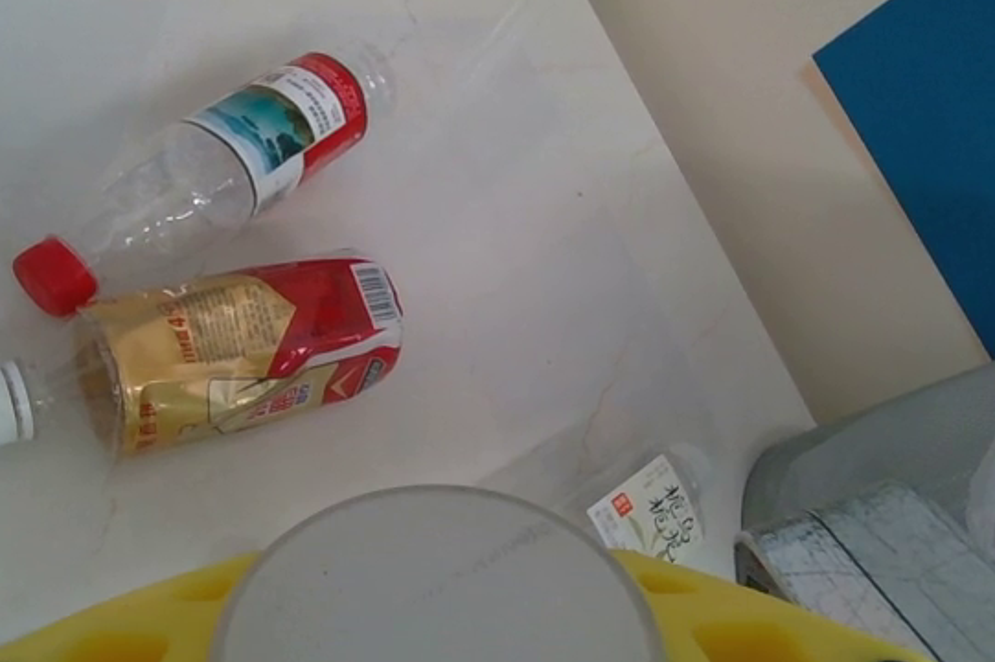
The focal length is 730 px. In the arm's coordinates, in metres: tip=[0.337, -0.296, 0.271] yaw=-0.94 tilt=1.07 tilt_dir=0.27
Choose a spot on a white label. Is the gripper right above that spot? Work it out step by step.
White label: at (657, 512)
Going straight down, the gripper lands at: (436, 589)
Error right in the picture: about 0.271 m
Error up in the picture: about 0.092 m
Picture right, in the arm's axes = (cos(yaw), sin(yaw)) = (cos(-0.94), sin(-0.94)) = (0.590, -0.808)
Picture up, in the arm's axes = (-sin(yaw), cos(yaw)) = (0.808, 0.590)
Move = error right * picture right + error up * picture up = 0.271 * (0.590, -0.808) + 0.092 * (0.808, 0.590) = (0.234, -0.165) m
New position = tip + move = (0.337, -0.296) + (0.234, -0.165) = (0.571, -0.461) m
Distance to move = sqrt(0.234^2 + (-0.165)^2) = 0.286 m
Lined up (within 0.02 m)? 0.286 >= 0.02, so no
